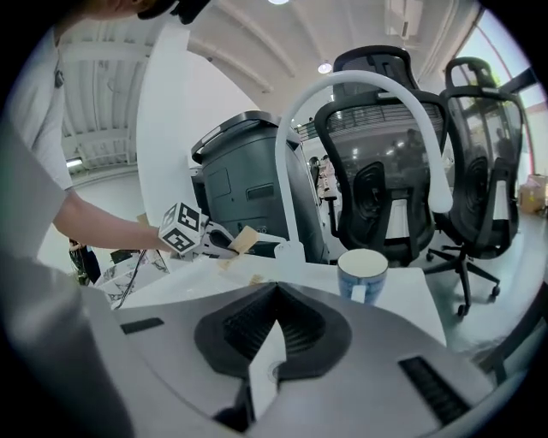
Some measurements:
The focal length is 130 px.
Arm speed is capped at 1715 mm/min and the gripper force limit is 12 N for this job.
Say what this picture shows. A fisheye view over a grey gripper shows a white table with a mug and a curved white lamp, a person's arm near a cube with black-and-white markers, and black office chairs behind.
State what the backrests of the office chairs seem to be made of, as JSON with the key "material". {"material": "mesh"}
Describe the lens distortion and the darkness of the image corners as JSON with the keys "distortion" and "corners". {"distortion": "strong fisheye", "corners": "black"}
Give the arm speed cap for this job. 1715 mm/min
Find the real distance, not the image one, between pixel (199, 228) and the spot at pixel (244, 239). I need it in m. About 0.110 metres apart.
